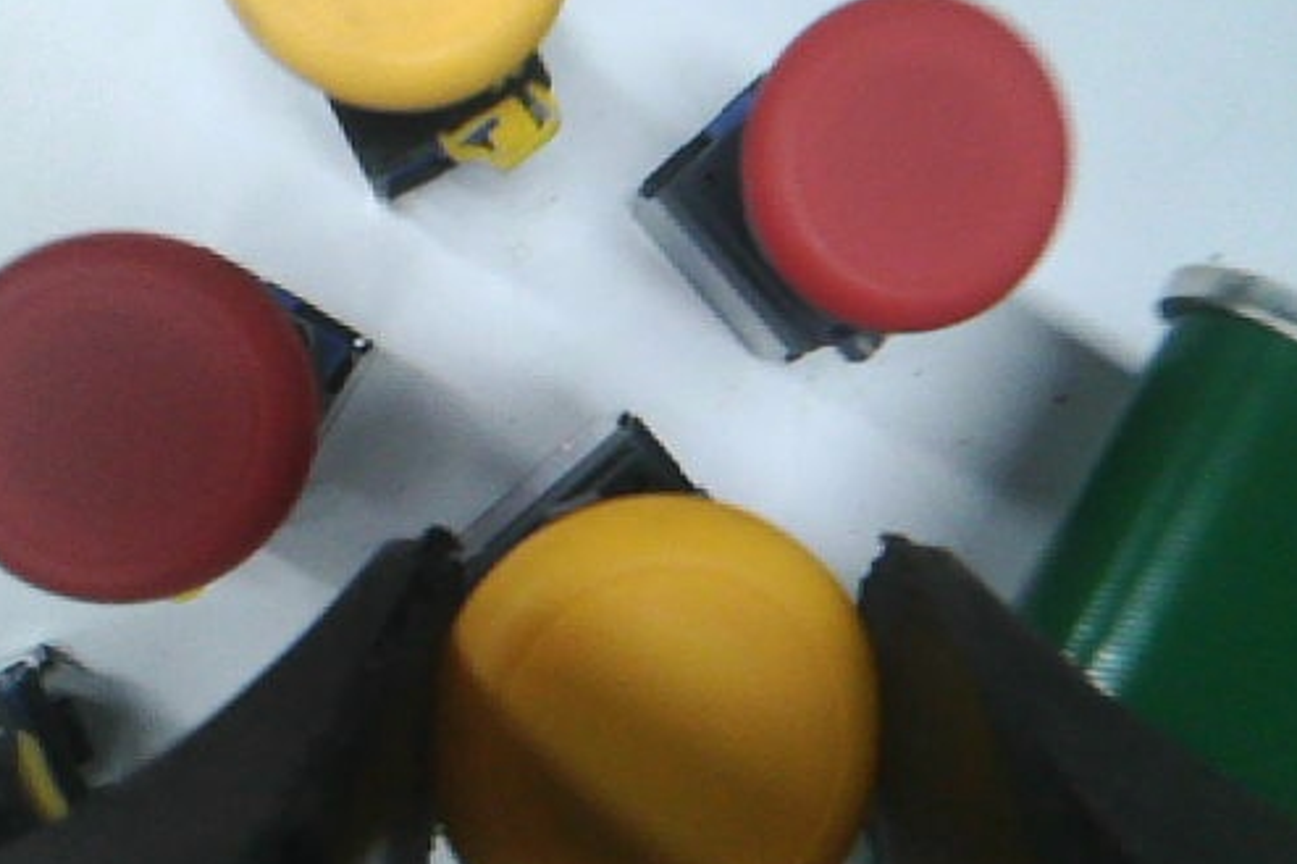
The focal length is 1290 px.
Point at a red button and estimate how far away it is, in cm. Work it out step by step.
Pixel: (907, 132)
Opposite edges: (744, 161), (1067, 161)
Size in pixels = 1067 - 744 = 323 px
Real size: about 3.8 cm
Depth = focal length * real size / size in pixels = 1290 * 3.8 / 323 = 15.2 cm
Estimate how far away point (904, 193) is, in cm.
14.6
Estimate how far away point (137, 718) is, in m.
0.204
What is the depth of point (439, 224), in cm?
21.2
